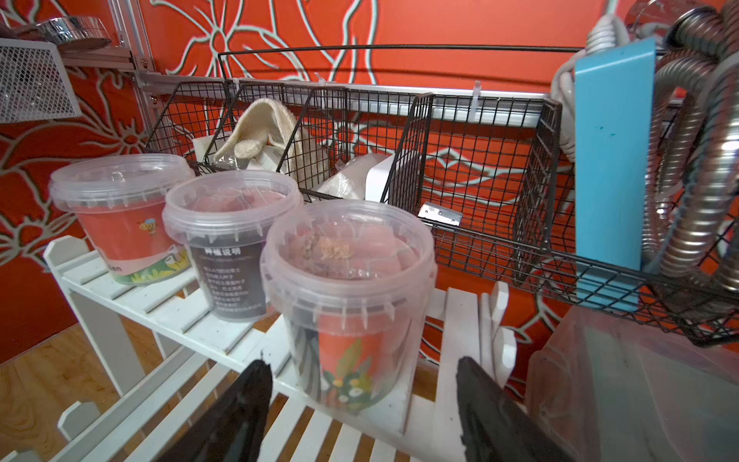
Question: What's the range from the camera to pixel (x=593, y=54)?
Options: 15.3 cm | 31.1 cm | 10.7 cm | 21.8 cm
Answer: 15.3 cm

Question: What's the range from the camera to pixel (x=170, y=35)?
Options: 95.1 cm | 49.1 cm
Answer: 49.1 cm

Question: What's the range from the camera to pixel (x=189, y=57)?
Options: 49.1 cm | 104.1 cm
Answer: 49.1 cm

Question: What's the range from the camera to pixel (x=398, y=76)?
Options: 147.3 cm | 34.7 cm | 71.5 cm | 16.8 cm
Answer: 34.7 cm

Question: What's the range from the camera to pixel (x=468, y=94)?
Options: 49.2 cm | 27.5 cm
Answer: 27.5 cm

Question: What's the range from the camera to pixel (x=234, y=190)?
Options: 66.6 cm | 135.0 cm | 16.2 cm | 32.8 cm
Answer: 16.2 cm

